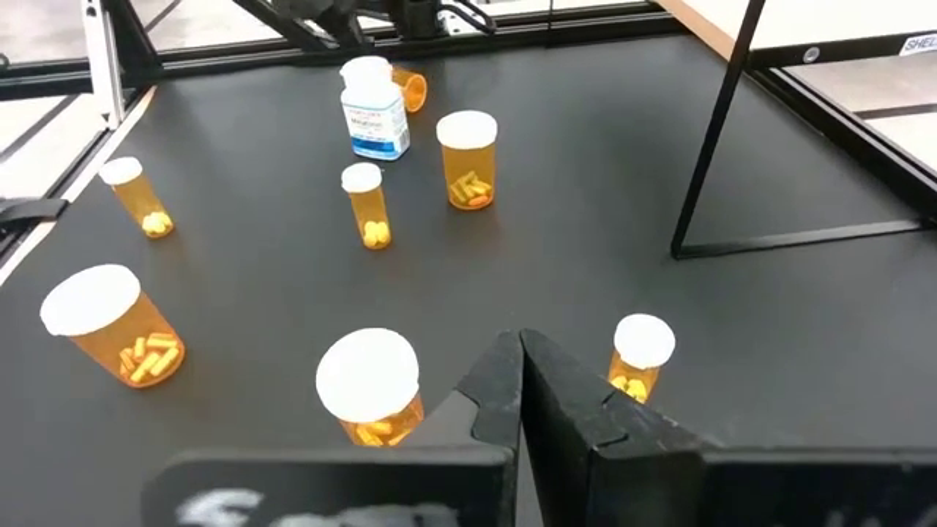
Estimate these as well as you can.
<question>Suppose the white bottle at column 372, row 97 were carried across to the other side of the gripper. Would the gripper then be to the right of it, as the camera sees it?</question>
<answer>no</answer>
<question>In the camera image, which side of the white bottle at column 372, row 97, left or right, is the one farther from the gripper?</question>
<answer>left</answer>
